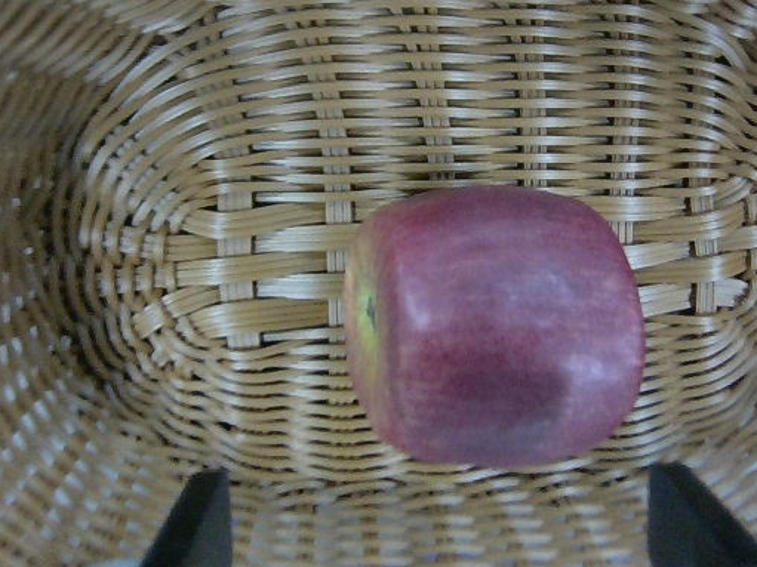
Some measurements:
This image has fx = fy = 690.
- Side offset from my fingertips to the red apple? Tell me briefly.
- 14 millimeters right, more or less.
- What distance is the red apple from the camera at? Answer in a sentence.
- It's 158 millimeters away.
